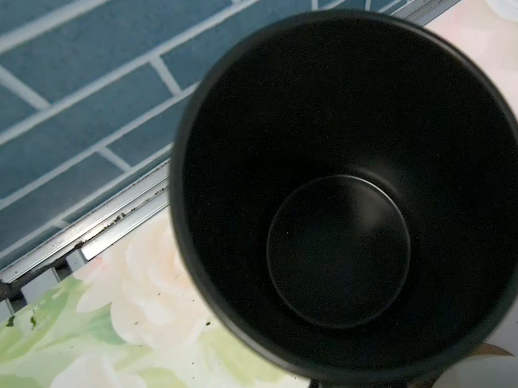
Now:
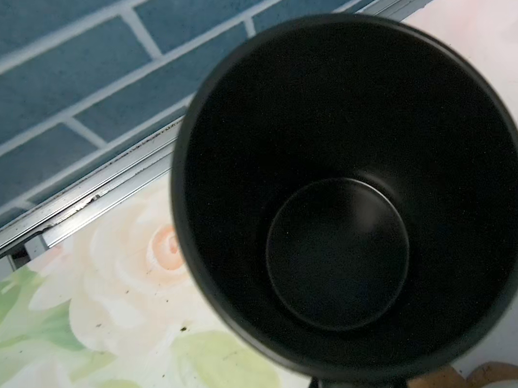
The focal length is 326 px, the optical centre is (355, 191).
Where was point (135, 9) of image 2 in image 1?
[162, 57]
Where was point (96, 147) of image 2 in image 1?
[123, 171]
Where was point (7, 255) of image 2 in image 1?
[51, 268]
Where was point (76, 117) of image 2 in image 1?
[108, 146]
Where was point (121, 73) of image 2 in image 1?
[147, 108]
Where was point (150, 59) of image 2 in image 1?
[171, 95]
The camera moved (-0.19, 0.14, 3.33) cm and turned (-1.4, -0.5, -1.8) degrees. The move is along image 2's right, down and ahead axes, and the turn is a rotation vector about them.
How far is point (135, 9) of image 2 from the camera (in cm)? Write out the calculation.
Same point in image 1: (162, 57)
Lens distortion: small, but non-square pixels can throw off triangulation
Estimated depth ≈ 17.5 cm
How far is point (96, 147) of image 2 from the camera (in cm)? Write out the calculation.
Same point in image 1: (123, 171)
Lens distortion: small
Corrected for the turn = (123, 171) rotated by (1.4, 0.5, 1.8) degrees = (128, 156)
Shift in x = 128 - 96 = 32 px
Pixels from centre = 128 - 355 = -227 px
Depth = (focal length * move right - pixels from centre * move ahead) / shift = (326 * (-0.19) - (-227) * 3.33) / 32 = (-61.94 - (-755.91)) / 32 = 693.97 / 32 = 21.7 cm
